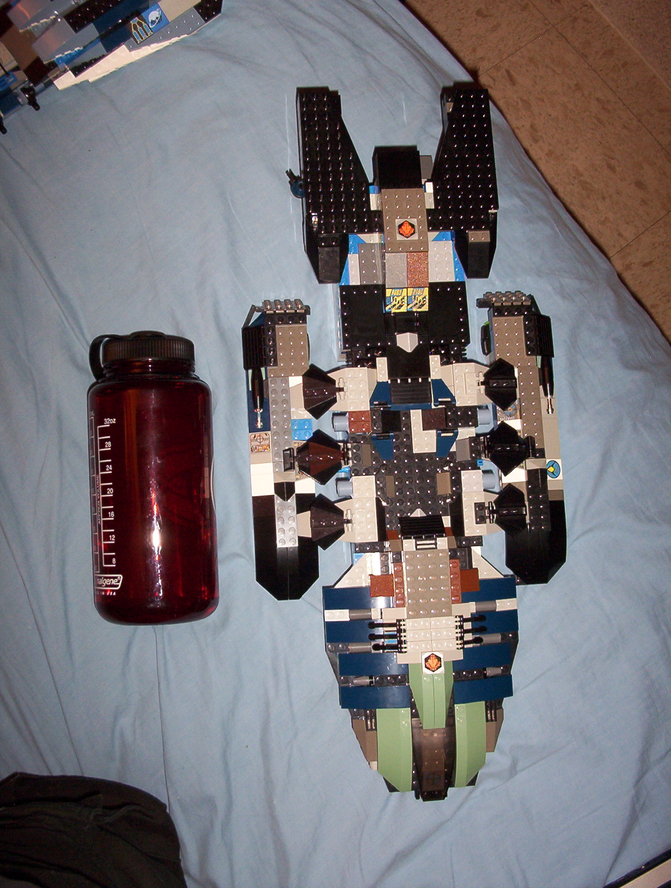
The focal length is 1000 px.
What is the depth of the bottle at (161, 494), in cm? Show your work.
Opposite edges: (146, 330), (157, 624)
Physical size ≈ 21.4 cm
Size in the image = √((157 − 146)² + (624 − 330)²) = 294 px
Distance from the camera = focal length × physical size / size in the image = 1000 × 21.4 / 294 = 72.8 cm
